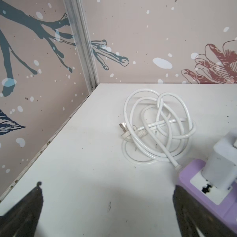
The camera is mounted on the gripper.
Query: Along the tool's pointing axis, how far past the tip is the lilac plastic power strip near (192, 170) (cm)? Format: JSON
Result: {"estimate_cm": 6.9}
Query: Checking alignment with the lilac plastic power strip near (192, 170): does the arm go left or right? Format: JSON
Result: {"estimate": "right"}
